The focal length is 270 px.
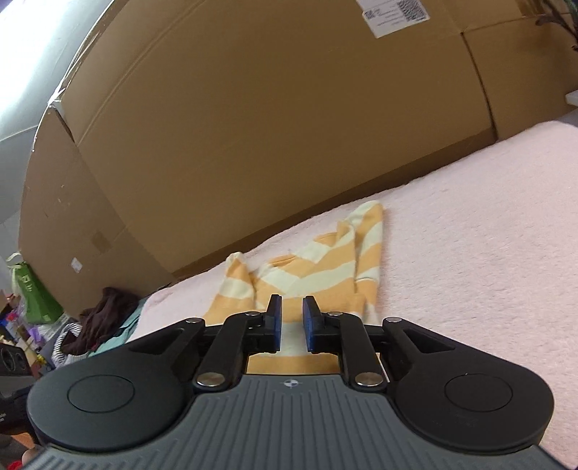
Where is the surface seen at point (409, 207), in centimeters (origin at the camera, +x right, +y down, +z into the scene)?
(13.2, -3.0, 27.6)

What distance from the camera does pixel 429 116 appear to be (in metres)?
0.29

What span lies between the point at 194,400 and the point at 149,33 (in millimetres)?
446

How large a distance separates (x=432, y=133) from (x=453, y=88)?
70 mm

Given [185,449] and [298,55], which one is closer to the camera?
[185,449]

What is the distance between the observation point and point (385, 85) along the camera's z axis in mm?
280

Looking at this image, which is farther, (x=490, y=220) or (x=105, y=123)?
(x=105, y=123)

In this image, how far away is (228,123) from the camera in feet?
1.15

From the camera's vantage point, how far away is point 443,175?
0.924 feet

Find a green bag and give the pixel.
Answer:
(36, 297)

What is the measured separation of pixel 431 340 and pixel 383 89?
309mm

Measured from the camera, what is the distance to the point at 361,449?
37mm

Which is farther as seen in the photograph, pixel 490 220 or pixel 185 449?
pixel 490 220

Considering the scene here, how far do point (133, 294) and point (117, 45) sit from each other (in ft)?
1.94

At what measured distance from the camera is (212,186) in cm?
40.8

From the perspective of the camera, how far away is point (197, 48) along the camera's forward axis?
291 millimetres

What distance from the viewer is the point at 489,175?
0.22 metres

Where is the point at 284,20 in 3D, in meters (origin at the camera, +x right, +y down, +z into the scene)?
(-0.006, -0.265, 0.254)
